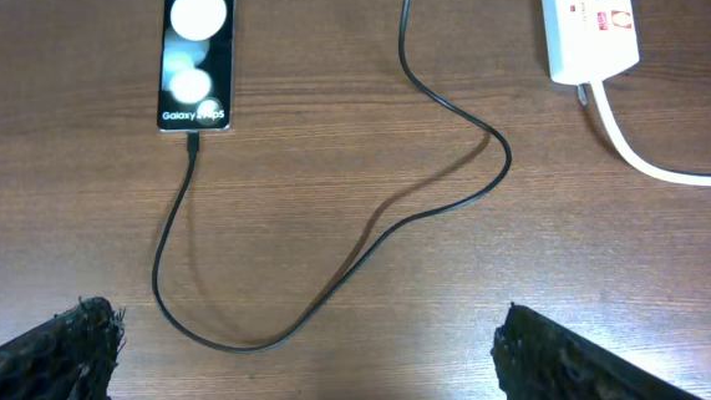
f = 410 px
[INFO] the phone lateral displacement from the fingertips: Left by 11 centimeters.
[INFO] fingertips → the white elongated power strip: 38 centimeters.
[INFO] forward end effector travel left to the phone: 33 centimeters.
